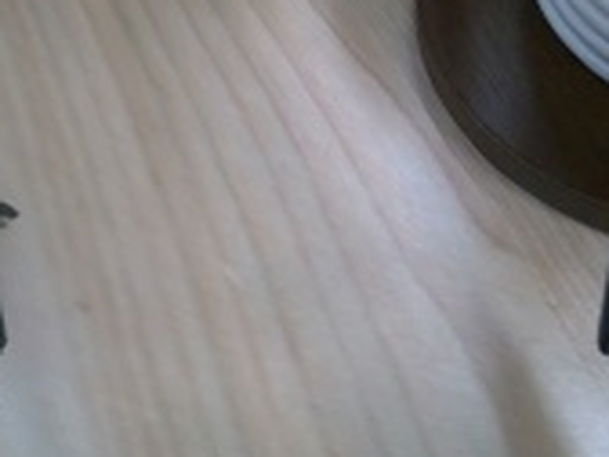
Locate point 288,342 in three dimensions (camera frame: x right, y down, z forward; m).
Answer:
(-0.003, 0.021, 0.147)

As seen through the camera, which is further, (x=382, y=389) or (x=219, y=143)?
(x=219, y=143)

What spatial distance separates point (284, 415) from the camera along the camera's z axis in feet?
0.47

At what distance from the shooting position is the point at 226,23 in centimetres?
17.4

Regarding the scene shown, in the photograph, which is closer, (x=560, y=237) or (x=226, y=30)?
(x=560, y=237)

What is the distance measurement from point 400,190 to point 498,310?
0.095ft

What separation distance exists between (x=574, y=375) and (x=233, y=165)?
7.4 centimetres

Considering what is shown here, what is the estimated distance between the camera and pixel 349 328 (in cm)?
14.7

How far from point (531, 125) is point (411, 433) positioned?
2.33 inches

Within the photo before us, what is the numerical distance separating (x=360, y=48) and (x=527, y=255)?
0.181 ft

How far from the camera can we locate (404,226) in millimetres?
153

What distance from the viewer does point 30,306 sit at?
155mm

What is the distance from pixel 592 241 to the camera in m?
0.15

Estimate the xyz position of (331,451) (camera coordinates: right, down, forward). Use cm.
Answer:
(0.4, 3.9, 14.0)

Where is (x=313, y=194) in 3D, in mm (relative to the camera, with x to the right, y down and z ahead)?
(1, -7, 157)

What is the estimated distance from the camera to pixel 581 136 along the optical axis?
14.4cm

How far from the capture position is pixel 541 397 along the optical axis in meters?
0.14

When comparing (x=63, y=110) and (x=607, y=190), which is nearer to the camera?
(x=607, y=190)

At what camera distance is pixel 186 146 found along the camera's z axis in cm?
16.4

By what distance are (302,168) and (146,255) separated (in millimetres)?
36
